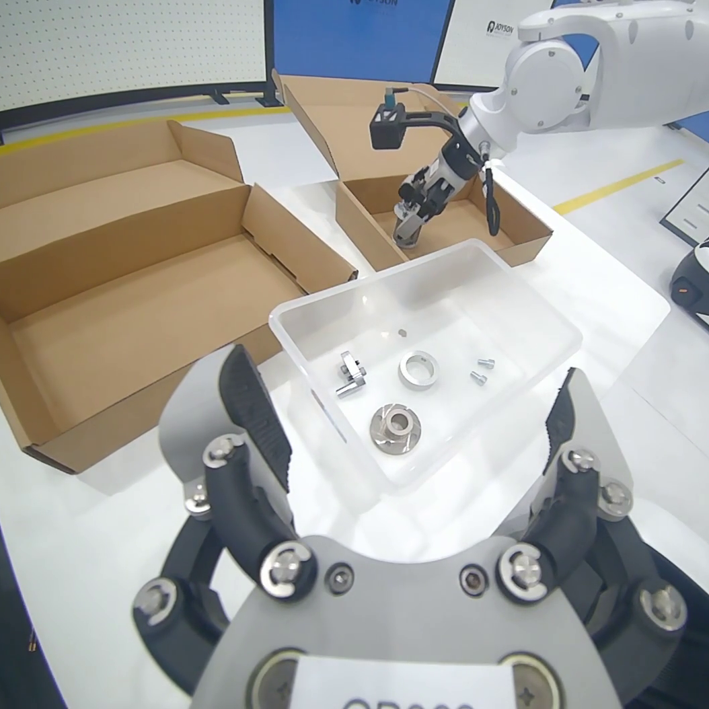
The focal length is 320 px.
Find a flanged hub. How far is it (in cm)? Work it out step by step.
Position in the image: (393, 426)
Opposite edges: (395, 403), (395, 455)
Span in the image = 455 - 403 = 52 px
Real span ~ 5.5 cm
Depth = focal length * real span / span in the image = 320 * 5.5 / 52 = 33.8 cm
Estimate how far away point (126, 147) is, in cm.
45.0
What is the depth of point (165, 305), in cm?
38.1
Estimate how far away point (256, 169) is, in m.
1.366
